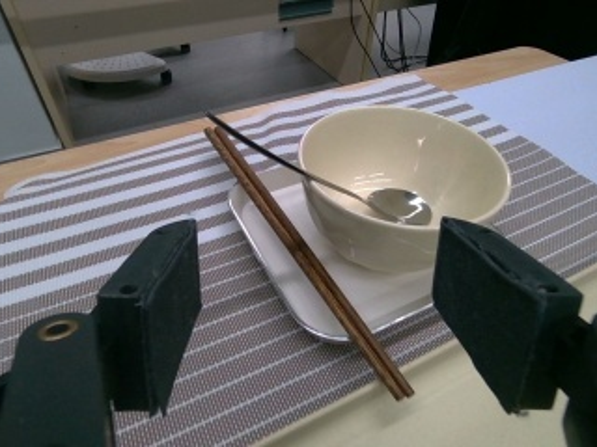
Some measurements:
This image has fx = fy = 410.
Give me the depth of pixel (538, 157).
36.7 centimetres.
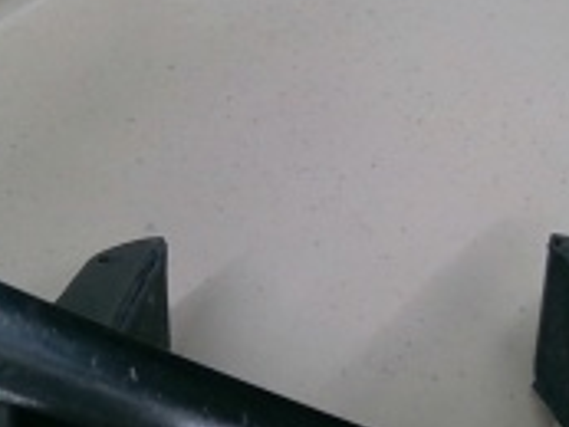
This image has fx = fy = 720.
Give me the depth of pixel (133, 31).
14.1 centimetres.
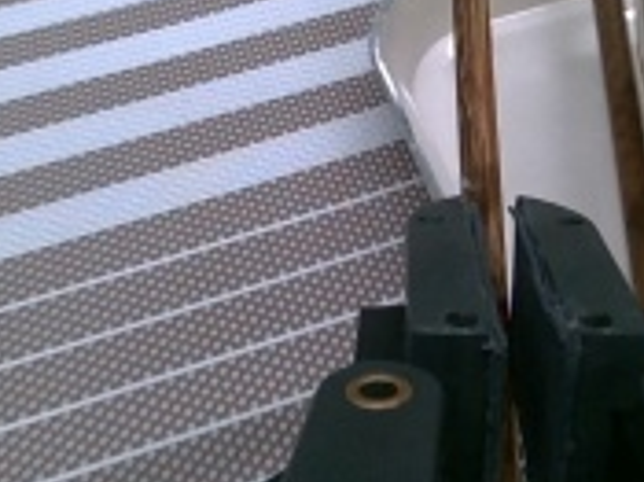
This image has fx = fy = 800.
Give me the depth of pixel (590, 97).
17.8 centimetres.
